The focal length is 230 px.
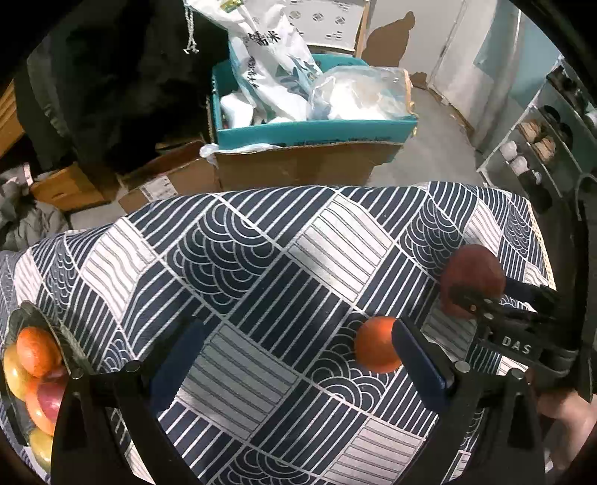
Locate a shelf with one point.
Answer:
[537,142]

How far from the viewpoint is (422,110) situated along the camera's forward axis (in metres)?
1.033

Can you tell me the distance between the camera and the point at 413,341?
0.083 meters

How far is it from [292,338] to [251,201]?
11.7 centimetres

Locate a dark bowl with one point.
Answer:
(26, 313)

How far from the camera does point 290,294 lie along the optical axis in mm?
182

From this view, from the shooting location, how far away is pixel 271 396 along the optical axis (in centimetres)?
14.9

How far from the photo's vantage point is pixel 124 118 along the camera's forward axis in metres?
0.300

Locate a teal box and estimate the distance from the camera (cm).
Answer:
[317,127], 29.8 cm

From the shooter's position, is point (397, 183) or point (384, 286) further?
point (397, 183)

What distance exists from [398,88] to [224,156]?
11.97 inches

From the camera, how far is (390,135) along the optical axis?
0.345 meters

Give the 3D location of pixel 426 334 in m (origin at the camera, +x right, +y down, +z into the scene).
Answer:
(0.126, 0.081, 0.187)

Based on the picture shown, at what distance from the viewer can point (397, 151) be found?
0.392 metres

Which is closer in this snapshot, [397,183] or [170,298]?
[170,298]

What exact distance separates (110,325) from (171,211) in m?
0.118

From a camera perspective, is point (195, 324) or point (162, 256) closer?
point (195, 324)

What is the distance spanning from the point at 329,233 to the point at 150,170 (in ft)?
1.870

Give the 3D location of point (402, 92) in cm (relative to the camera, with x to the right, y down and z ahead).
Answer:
(17.2, -26.1, 27.9)

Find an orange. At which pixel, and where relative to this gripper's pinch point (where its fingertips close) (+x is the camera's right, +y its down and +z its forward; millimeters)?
(375, 345), offset (55, 31, 13)

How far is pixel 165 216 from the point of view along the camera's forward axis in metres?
0.176
